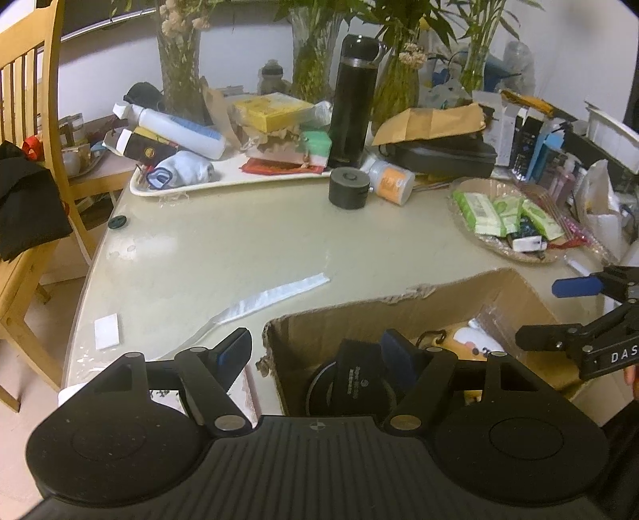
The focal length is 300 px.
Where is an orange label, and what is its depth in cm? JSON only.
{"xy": [393, 181], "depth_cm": 41.2}
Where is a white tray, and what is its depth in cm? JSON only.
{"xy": [229, 174], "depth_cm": 45.8}
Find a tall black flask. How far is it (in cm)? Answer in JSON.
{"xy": [362, 53], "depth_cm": 35.8}
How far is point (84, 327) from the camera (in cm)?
23.1
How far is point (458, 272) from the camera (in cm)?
34.2
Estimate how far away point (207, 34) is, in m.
0.745
